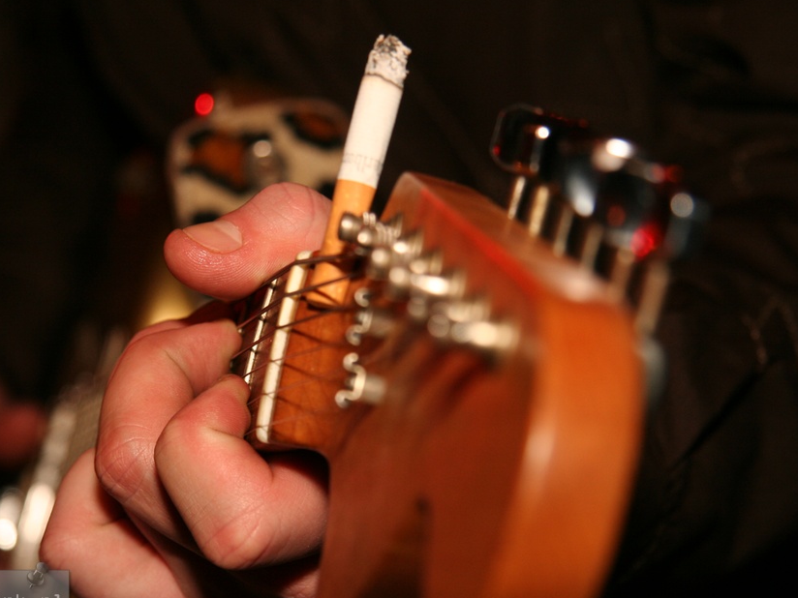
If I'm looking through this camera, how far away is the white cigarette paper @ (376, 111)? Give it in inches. 6.6 in
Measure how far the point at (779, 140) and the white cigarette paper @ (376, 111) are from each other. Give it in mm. 132 mm
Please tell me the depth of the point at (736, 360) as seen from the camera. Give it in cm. 21.0 cm
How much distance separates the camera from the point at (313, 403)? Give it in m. 0.170 m
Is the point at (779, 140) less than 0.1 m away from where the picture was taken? no
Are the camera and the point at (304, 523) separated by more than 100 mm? yes
